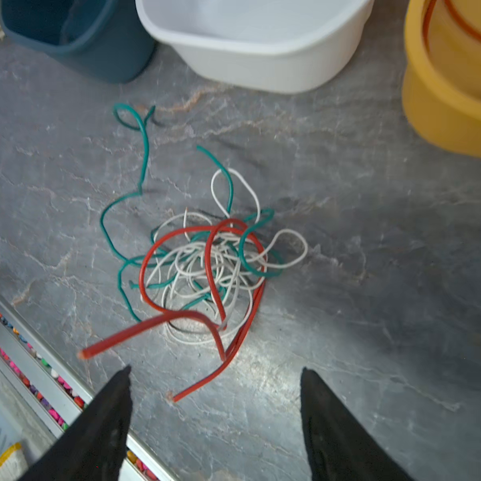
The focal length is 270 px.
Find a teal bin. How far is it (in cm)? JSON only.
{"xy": [91, 34], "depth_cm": 20.6}
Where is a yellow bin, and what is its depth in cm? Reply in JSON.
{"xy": [471, 126], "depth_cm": 12.0}
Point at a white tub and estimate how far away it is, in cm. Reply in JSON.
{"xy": [273, 45], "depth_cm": 14.7}
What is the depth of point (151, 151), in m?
0.26
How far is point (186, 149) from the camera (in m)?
0.24
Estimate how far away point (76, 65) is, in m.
0.24
